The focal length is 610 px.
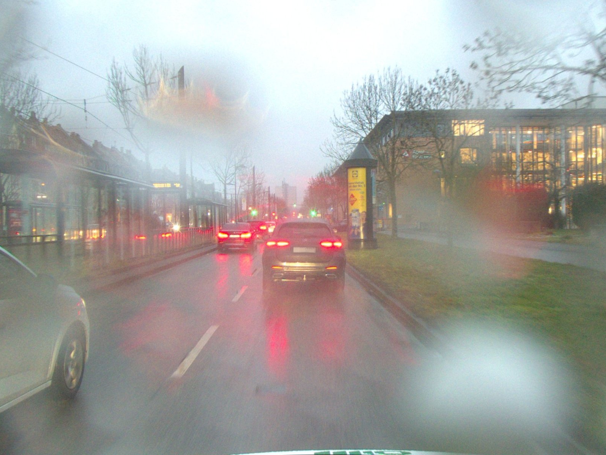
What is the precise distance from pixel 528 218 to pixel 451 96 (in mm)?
29595

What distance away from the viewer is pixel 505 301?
33.7 feet

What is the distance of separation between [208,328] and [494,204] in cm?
5282

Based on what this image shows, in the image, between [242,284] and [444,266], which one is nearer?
[242,284]

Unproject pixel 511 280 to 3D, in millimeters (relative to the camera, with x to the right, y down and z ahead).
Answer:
(4637, 1120, 13411)

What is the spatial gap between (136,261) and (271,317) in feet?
26.8

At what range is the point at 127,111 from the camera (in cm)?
2324

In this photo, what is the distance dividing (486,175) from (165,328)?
174 ft

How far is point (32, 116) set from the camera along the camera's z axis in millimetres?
36768

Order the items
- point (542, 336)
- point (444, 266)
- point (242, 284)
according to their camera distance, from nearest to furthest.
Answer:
point (542, 336)
point (242, 284)
point (444, 266)

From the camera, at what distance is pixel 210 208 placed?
125 ft

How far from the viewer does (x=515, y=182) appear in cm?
4978

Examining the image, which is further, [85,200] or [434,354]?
[85,200]

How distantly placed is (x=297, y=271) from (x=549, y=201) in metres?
43.6

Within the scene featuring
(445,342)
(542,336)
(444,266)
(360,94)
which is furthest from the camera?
(360,94)

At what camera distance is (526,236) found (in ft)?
114

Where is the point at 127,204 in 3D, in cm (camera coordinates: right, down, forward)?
(-611, -76, 2156)

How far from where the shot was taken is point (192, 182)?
117 ft

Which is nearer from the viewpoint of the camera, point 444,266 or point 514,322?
point 514,322

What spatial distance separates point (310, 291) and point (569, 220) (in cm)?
3779

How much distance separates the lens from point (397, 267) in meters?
17.5

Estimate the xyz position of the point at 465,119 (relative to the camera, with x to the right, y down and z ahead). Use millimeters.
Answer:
(6339, -4021, 23642)

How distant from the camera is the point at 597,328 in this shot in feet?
25.0
